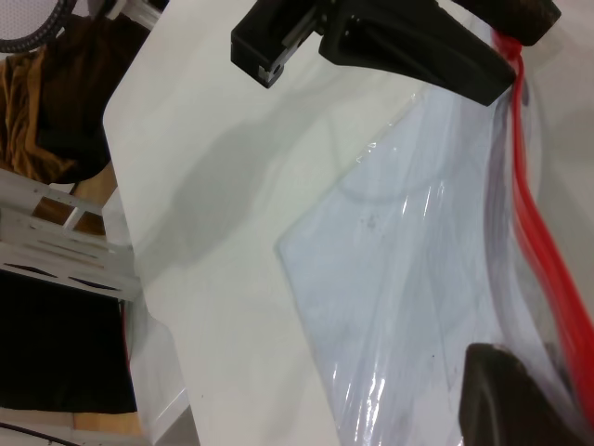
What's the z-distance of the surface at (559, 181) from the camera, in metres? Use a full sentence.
The distance from the camera to the surface at (559, 181) is 0.283 metres.

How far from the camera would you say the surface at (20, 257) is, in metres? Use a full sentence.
In camera coordinates, the surface at (20, 257) has a depth of 1.038 metres.

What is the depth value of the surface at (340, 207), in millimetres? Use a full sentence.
The distance between the lens and the surface at (340, 207) is 396 millimetres.

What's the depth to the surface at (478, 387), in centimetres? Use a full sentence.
From where the picture was taken, the surface at (478, 387) is about 10.5 centimetres away.

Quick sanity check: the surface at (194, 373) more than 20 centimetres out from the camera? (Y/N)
Y

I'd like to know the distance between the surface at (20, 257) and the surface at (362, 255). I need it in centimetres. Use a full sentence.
The surface at (20, 257) and the surface at (362, 255) sit about 86.3 centimetres from each other.

